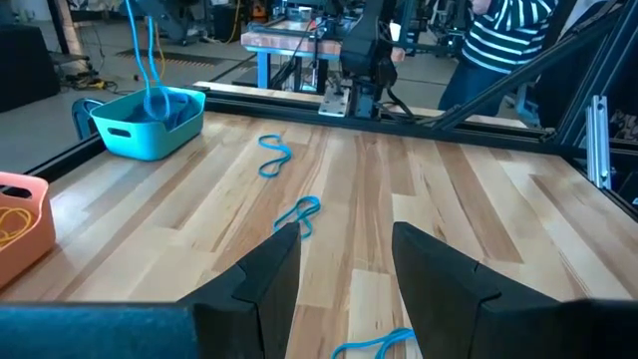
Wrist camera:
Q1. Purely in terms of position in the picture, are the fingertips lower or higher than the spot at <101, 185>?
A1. Lower.

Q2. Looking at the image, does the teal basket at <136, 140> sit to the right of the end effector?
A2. No.

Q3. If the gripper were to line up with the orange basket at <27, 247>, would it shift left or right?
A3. Left.

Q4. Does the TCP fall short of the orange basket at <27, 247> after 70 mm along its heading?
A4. Yes.

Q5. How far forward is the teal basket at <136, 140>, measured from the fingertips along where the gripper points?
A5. 0.311 m.

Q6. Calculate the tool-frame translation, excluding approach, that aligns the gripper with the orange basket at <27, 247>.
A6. 0.250 m left, 0.084 m down.

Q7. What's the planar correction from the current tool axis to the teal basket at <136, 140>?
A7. 0.250 m left, 0.035 m down.

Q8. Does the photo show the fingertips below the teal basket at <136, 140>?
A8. Yes.

